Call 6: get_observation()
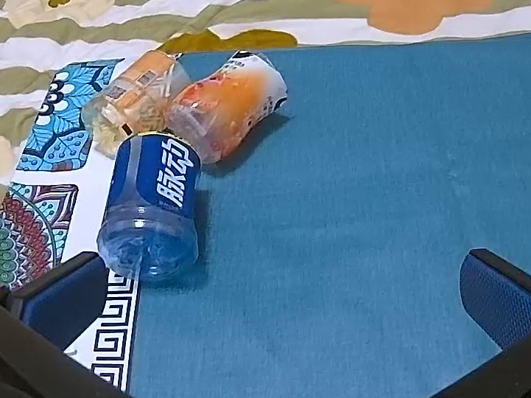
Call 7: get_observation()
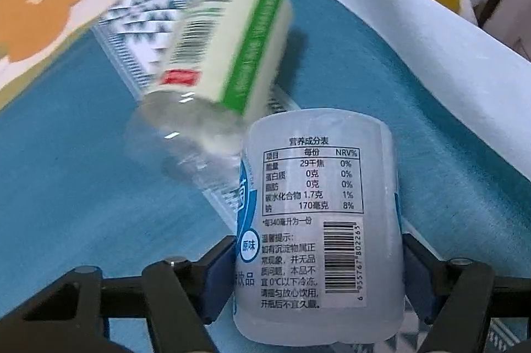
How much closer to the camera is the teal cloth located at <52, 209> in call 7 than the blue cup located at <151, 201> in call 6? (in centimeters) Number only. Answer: 12.0
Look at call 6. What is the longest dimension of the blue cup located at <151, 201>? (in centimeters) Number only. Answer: 10.0
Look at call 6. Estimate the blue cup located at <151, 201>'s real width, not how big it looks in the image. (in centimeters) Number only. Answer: 5.7
